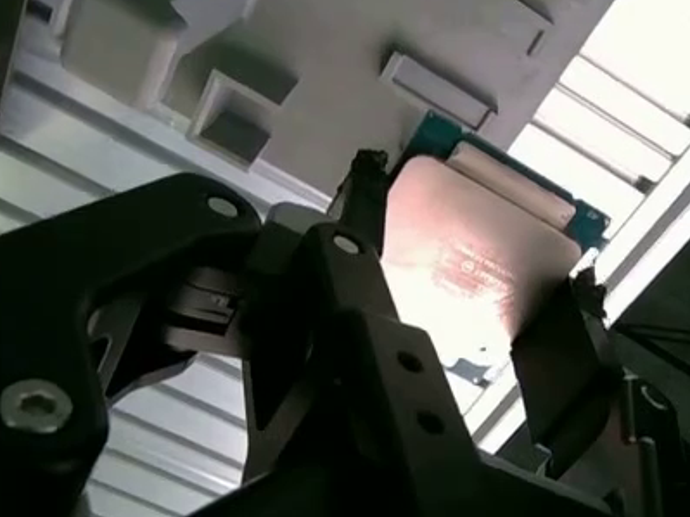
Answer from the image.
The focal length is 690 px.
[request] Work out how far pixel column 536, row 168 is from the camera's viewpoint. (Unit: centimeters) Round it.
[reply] Roughly 36 cm.
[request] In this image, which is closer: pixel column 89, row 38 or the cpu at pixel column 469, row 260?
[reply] The cpu at pixel column 469, row 260 is nearer the lens.
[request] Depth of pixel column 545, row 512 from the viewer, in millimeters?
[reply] That's 78 mm.
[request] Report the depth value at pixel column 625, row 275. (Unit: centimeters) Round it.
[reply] Roughly 38 cm.
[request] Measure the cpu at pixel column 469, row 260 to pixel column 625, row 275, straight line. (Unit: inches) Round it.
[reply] It comes to 11 in.
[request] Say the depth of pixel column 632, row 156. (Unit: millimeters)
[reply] It's roughly 348 mm from the lens.
